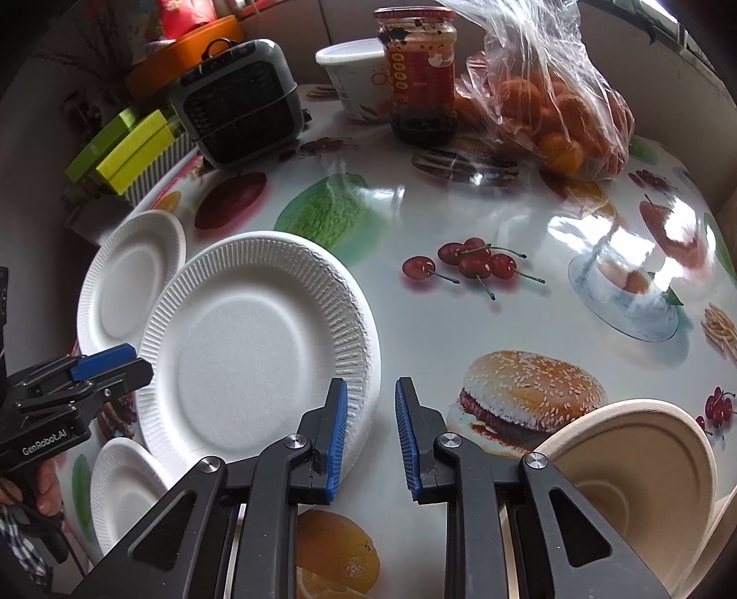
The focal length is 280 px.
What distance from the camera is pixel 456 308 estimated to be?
0.497ft

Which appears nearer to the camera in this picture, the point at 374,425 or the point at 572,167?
the point at 374,425

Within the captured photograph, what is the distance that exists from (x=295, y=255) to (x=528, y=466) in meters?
0.15

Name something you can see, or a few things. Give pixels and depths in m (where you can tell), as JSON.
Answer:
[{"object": "tan bowl", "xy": [645, 470]}, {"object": "glossy table", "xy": [461, 221], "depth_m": 0.178}, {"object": "white tub", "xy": [359, 79], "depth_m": 0.209}, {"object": "jar", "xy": [419, 74], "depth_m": 0.162}, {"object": "grey heater", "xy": [240, 120], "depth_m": 0.210}]

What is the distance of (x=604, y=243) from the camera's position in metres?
0.15

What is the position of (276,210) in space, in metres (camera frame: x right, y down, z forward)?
(-0.076, -0.086, 0.216)

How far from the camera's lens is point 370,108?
24.4 cm

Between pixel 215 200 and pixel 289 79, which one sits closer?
pixel 289 79

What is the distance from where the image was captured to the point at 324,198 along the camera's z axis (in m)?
0.21

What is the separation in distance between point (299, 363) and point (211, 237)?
156 millimetres

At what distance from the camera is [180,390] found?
0.15 metres

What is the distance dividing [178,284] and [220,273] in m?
0.04

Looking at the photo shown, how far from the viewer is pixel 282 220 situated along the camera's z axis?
20.8 cm

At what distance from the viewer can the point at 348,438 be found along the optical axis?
11.9 centimetres

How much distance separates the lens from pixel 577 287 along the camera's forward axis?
0.14 m

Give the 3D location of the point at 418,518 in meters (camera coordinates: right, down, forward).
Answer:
(0.024, 0.097, 0.107)

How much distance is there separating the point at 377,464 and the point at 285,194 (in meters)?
0.22

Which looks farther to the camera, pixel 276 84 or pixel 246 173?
pixel 246 173
